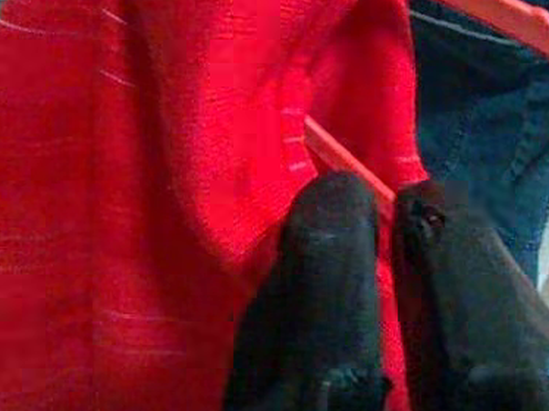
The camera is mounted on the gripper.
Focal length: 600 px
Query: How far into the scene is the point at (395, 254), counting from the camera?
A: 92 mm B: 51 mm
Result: A
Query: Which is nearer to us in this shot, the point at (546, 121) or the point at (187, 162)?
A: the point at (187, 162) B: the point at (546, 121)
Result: A
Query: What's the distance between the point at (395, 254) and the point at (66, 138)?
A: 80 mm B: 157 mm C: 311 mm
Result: A
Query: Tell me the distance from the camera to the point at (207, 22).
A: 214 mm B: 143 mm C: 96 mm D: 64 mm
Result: C
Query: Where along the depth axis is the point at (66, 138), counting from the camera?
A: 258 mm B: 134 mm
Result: B
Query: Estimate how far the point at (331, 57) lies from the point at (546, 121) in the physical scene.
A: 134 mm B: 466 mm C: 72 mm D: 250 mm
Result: B
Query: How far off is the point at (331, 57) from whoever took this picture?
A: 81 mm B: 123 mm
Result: B
